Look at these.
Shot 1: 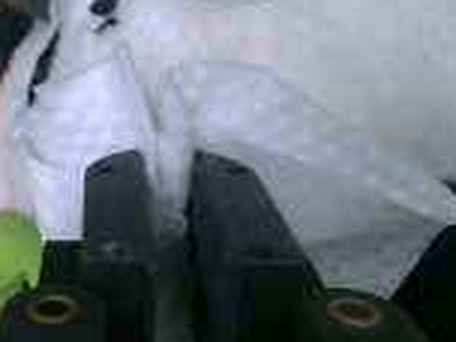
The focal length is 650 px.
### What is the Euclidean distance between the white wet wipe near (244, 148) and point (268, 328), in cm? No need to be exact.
4cm

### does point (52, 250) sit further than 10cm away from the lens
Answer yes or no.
no

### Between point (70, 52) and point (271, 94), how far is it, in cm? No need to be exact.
4cm

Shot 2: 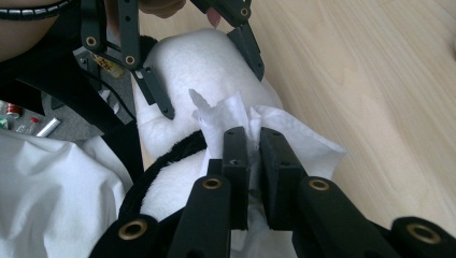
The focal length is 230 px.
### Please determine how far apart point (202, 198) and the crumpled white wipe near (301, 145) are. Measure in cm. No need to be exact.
6cm

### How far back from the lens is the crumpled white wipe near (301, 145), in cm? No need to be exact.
11cm

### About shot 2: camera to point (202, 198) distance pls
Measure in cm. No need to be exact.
6cm

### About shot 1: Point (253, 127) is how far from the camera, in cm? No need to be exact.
11cm

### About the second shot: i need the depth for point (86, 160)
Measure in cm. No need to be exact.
33cm

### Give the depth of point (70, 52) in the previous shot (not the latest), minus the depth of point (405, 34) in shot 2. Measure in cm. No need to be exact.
-12cm

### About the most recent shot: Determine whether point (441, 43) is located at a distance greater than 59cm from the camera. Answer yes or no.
no

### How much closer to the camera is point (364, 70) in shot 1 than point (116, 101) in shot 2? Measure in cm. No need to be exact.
101cm

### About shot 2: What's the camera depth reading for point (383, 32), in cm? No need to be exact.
25cm

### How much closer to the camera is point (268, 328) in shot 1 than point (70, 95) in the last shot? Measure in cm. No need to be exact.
35cm

